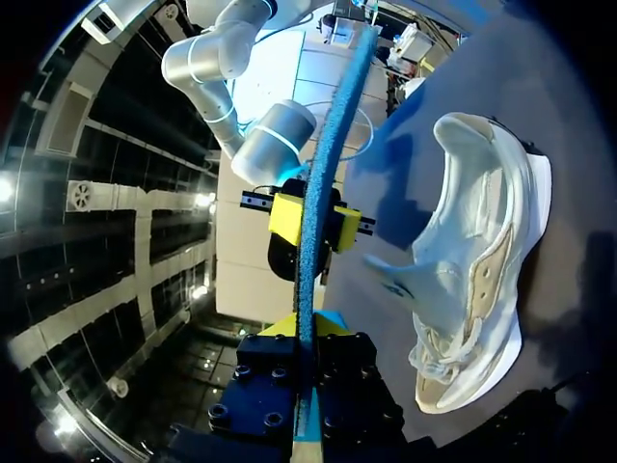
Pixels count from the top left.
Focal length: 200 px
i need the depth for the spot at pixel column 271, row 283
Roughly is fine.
254 cm.
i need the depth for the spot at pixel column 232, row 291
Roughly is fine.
254 cm.
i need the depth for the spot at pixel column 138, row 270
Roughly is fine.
381 cm.
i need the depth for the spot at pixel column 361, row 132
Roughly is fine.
200 cm.
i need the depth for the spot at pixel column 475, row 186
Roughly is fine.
14 cm.
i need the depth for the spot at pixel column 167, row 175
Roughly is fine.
450 cm.
